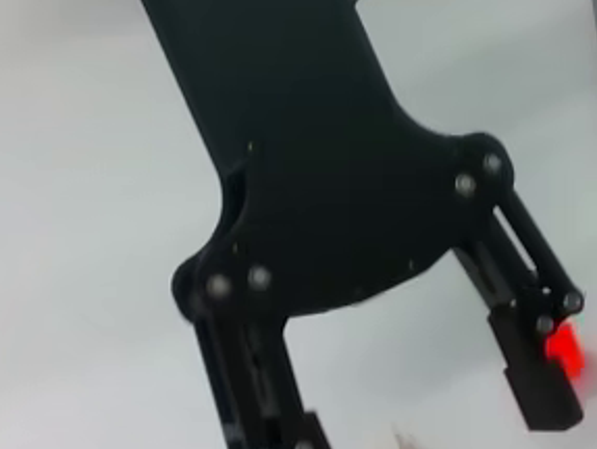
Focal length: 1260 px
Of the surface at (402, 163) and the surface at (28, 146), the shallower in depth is the surface at (402, 163).
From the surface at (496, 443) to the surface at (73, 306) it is 20 centimeters.
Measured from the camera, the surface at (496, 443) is 42 centimeters away.
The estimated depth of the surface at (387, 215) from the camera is 29 centimeters.
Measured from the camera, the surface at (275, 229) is 29 centimeters away.
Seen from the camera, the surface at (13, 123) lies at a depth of 66 centimeters.
